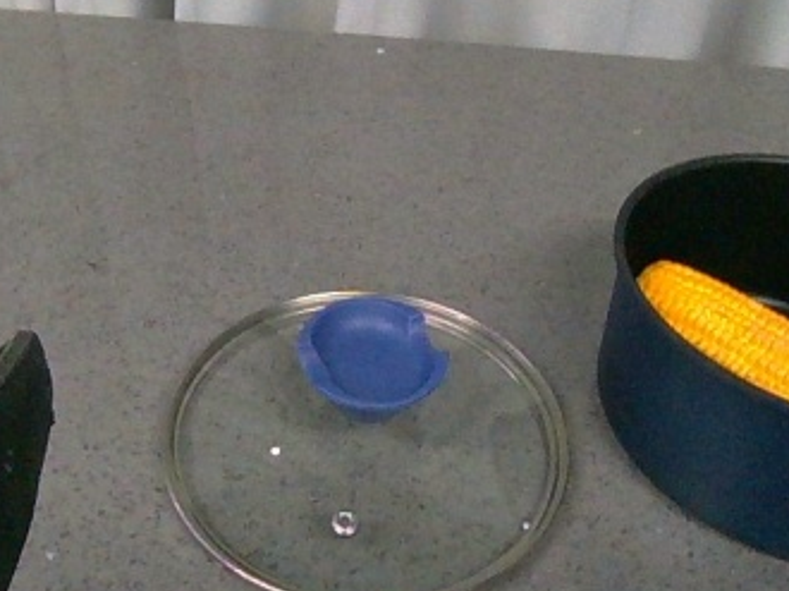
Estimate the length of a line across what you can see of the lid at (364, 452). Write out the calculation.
Real size ≈ 16.6 cm
Opposite edges: (168, 452), (567, 452)
Apparent size = 567 − 168 = 399 px
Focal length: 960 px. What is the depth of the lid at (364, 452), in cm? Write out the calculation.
Distance = focal length × real size ÷ apparent size = 960 × 16.6 ÷ 399 = 39.9 cm
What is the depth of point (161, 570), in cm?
34.9
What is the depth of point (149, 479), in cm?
38.4
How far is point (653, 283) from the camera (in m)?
0.398
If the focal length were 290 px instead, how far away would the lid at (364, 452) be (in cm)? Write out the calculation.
Distance = focal length × real size ÷ apparent size = 290 × 16.6 ÷ 399 = 12.1 cm
